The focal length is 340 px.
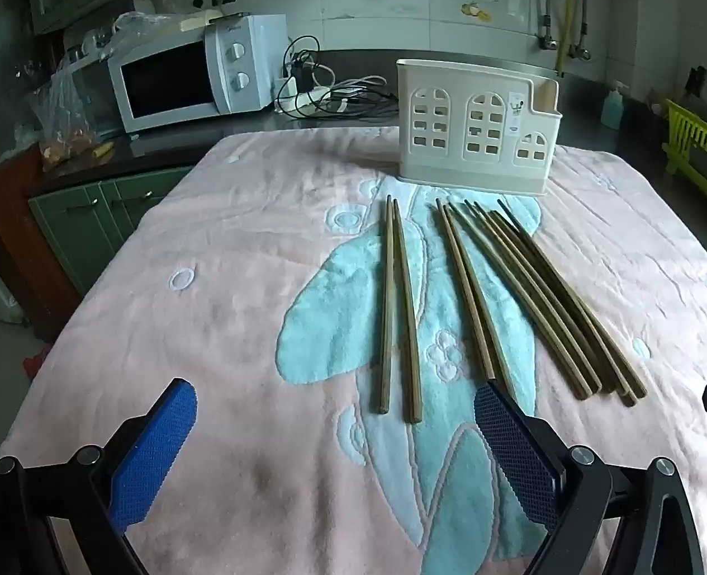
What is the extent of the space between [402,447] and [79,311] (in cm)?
30.5

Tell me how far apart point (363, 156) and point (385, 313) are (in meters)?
0.290

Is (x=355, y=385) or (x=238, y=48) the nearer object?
(x=355, y=385)

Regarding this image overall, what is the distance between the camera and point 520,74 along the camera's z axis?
322mm

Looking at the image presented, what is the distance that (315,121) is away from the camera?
2.125 ft

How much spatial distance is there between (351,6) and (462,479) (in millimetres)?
1134

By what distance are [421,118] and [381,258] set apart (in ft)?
0.582

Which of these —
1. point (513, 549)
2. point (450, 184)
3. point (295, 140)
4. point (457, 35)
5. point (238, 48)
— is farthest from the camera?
point (457, 35)

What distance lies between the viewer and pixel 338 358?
22.1 centimetres

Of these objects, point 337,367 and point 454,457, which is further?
point 337,367

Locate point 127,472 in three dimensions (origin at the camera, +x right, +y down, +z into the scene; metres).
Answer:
(-0.052, 0.044, 0.059)

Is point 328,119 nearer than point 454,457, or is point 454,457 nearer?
point 454,457

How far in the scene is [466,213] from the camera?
33.9 cm

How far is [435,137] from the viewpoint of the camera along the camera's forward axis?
0.355m

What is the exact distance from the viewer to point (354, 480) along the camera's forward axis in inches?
6.41

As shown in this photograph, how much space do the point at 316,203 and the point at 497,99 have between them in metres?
0.230

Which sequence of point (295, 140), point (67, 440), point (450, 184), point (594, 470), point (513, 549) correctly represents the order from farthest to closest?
point (295, 140)
point (450, 184)
point (67, 440)
point (513, 549)
point (594, 470)

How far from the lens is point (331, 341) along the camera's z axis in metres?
0.230

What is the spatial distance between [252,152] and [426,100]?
28.0cm

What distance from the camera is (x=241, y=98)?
682mm

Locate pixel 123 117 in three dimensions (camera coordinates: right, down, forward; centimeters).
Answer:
(-62.8, -47.0, 71.0)

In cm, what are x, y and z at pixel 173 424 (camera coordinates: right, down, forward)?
(-5.3, 4.2, 8.7)

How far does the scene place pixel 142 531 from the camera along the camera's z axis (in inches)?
5.08
